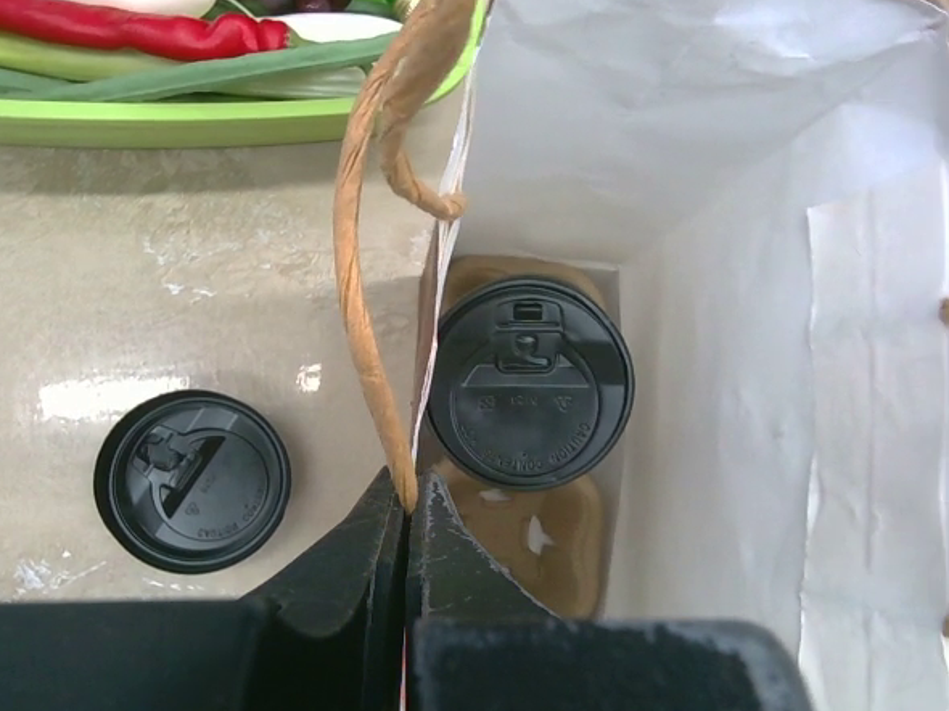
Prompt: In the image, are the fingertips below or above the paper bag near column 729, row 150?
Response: In the image, the fingertips are below the paper bag near column 729, row 150.

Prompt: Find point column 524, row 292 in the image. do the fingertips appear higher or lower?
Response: In the image, the fingertips appear lower than point column 524, row 292.

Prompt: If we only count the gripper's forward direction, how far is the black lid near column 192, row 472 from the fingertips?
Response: It's 10.2 cm.

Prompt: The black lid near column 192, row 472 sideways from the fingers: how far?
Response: 12.5 cm left, roughly.

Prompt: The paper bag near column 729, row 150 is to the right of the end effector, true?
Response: Yes

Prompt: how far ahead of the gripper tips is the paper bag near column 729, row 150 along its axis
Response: 12.8 cm ahead.

